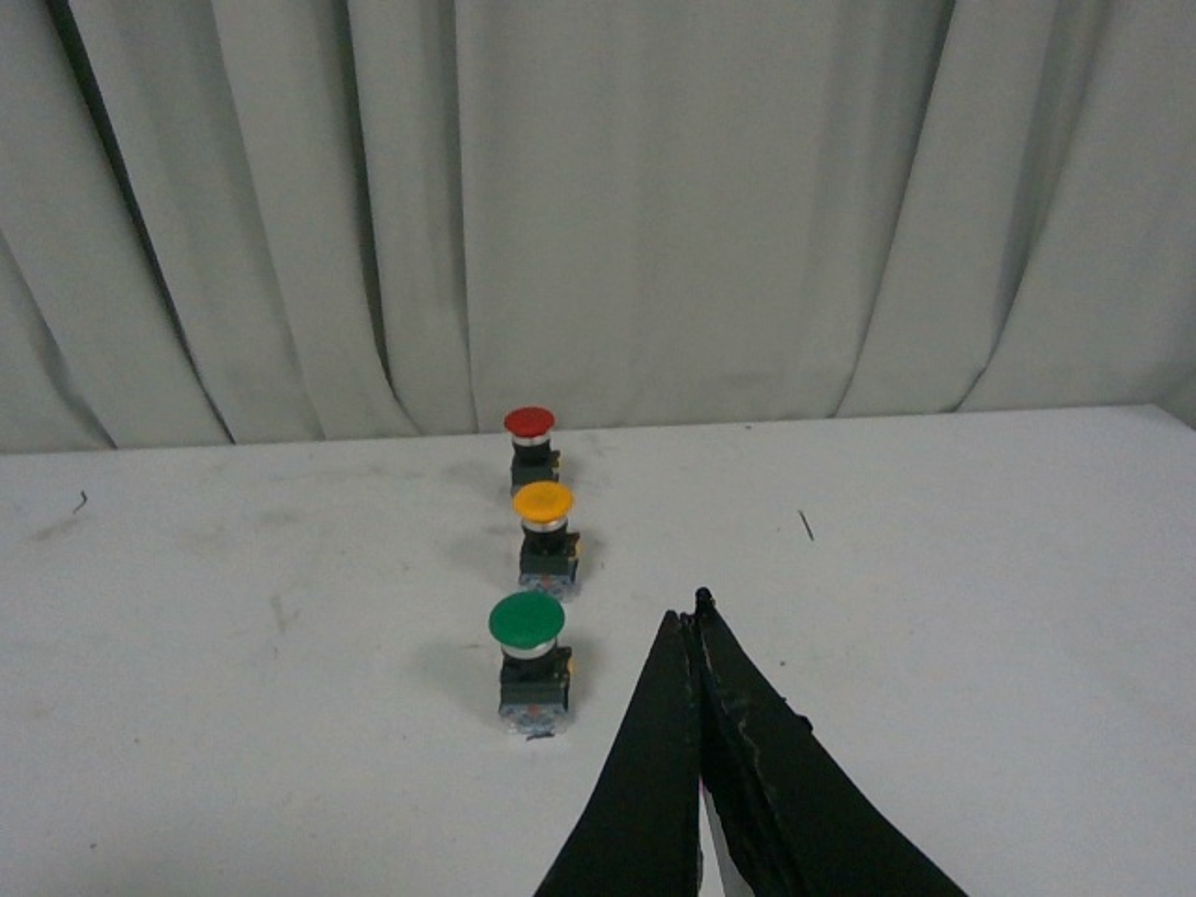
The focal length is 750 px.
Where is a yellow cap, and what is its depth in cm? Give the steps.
Position in the image: (542, 503)
Endpoints: (514, 509), (570, 495)
Size in pixels = sqrt((570 - 514)**2 + (509 - 495)**2) = 58 px
Actual size ~ 3.6 cm
Distance = focal length * actual size / size in pixels = 750 * 3.6 / 58 = 46.6 cm
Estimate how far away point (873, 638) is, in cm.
45.7
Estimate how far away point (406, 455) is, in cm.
66.7
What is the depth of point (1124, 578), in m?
0.498
